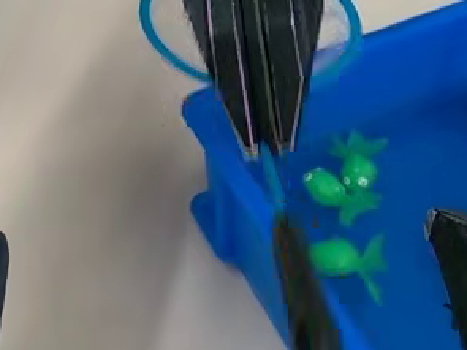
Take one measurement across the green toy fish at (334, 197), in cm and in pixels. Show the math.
Real size ≈ 3.3 cm
Opposite edges: (303, 184), (366, 211)
Size in the image = sqrt((366 - 303)^2 + (211 - 184)^2) = 69 px
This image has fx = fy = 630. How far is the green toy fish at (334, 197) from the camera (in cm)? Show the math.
Distance = focal length * real size / size in the image = 630 * 3.3 / 69 = 30.1 cm
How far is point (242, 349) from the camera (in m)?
0.283
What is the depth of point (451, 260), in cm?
9.3
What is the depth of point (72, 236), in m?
0.333
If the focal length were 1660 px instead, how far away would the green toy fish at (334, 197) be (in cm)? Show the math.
Distance = focal length * real size / size in the image = 1660 * 3.3 / 69 = 79.4 cm
